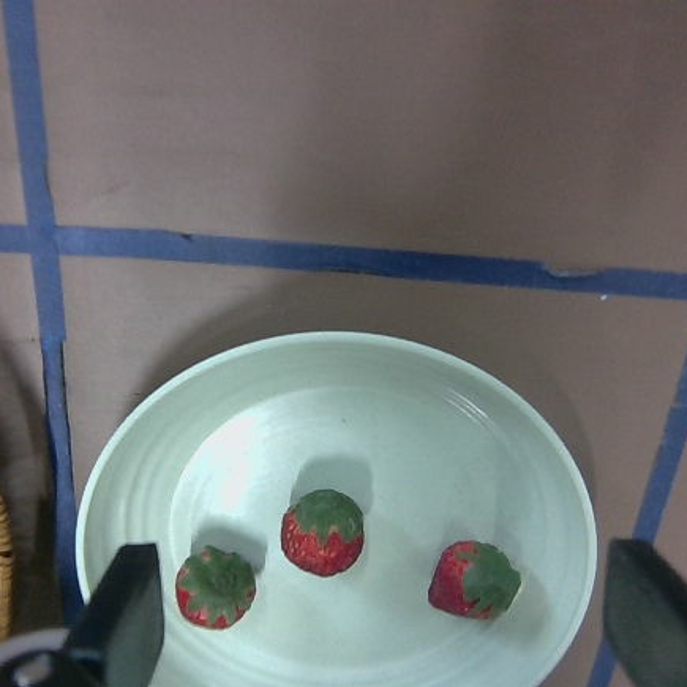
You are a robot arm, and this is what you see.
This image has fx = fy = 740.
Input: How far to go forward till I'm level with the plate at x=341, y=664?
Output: 142 millimeters more.
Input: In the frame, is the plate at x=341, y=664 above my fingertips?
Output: No.
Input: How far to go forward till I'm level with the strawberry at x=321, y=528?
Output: 101 millimeters more.
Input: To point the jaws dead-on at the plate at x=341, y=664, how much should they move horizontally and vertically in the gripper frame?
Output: Move 9 millimeters left and 118 millimeters down.
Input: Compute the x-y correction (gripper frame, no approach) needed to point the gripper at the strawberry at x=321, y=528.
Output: You'd move 16 millimeters left and 38 millimeters down.
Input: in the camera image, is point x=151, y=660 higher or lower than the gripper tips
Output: Point x=151, y=660 is lower in the camera image.
